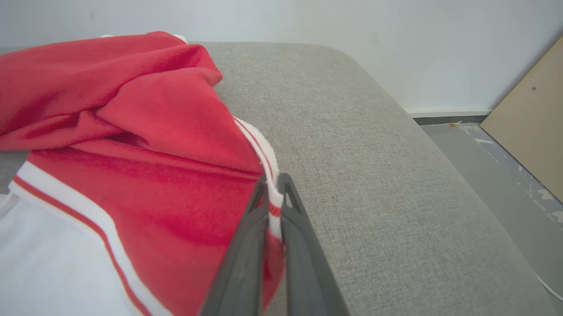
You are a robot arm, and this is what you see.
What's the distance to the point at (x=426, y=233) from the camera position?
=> Depth: 15.4 centimetres.
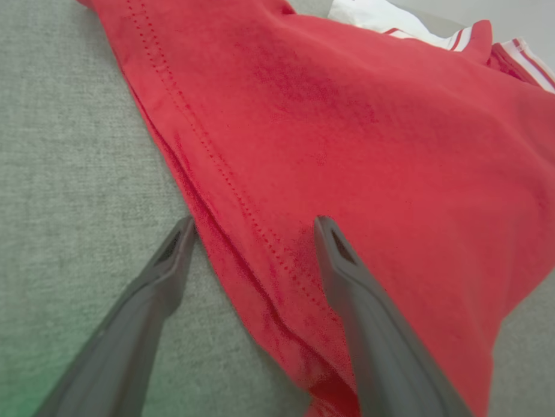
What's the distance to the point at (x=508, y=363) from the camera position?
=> Depth: 12.7 centimetres.
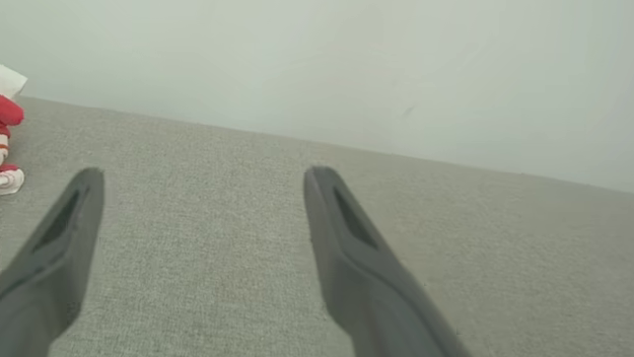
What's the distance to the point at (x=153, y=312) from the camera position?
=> Depth: 24.6 centimetres.
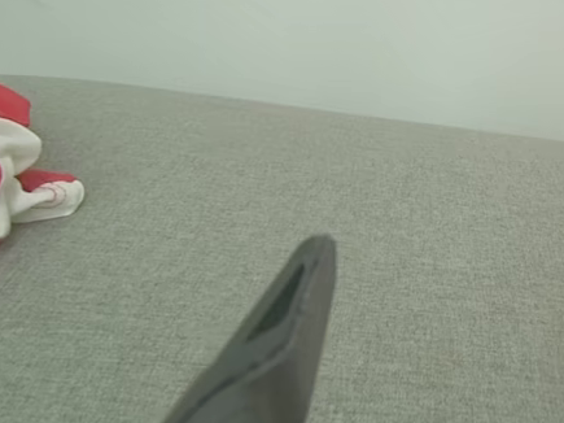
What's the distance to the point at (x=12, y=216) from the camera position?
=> Depth: 30.1 centimetres.
